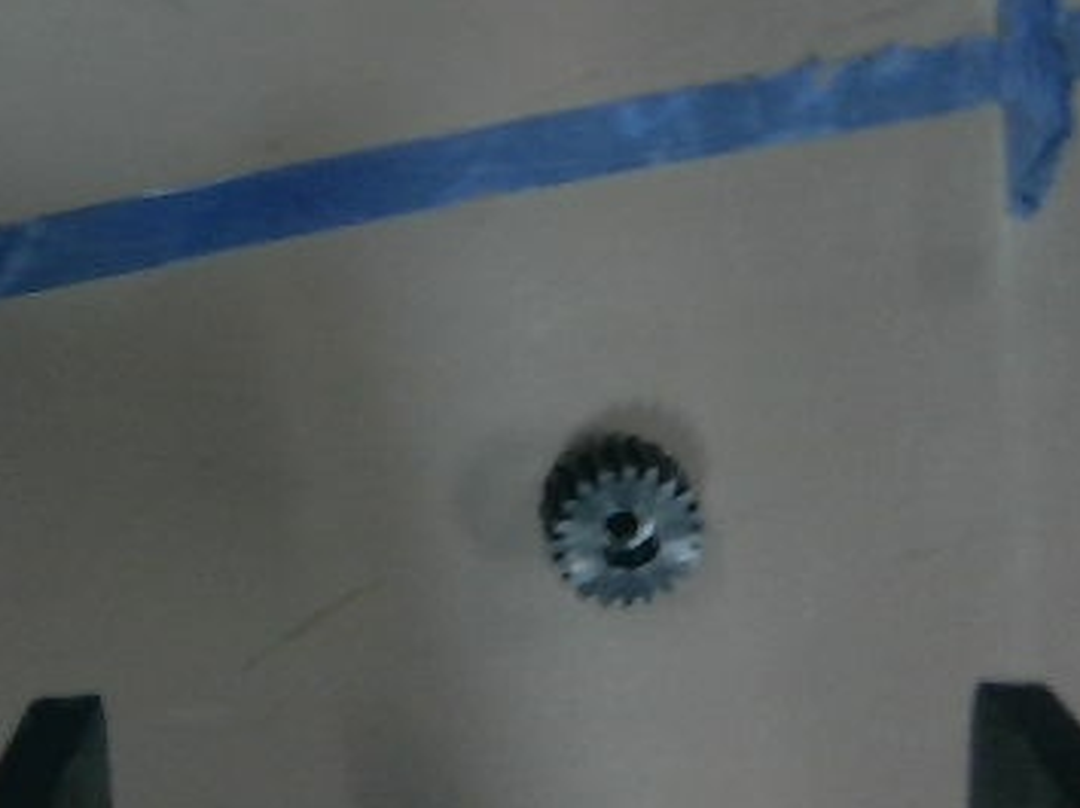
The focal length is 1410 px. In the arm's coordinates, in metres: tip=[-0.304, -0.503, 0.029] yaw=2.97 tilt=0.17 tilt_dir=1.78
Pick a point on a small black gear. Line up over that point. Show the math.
Small black gear: at (617, 498)
Going straight down, the gripper lands at: (492, 559)
Gap right in the picture ~ 0.018 m
Gap up in the picture ~ 0.009 m
Picture right, in the arm's axes = (cos(yaw), sin(yaw)) = (cos(2.97), sin(2.97)) = (-0.985, 0.171)
Picture up, in the arm's axes = (-sin(yaw), cos(yaw)) = (-0.171, -0.985)
Move = gap right * picture right + gap up * picture up = 0.018 * (-0.985, 0.171) + 0.009 * (-0.171, -0.985) = (-0.019, -0.006) m
New position = tip + move = (-0.304, -0.503) + (-0.019, -0.006) = (-0.323, -0.509) m
Length of the move = sqrt((-0.019)**2 + (-0.006)**2) = 0.01992 m
Lined up before the move (within 0.02 m)? 0.01992 < 0.02, so yes
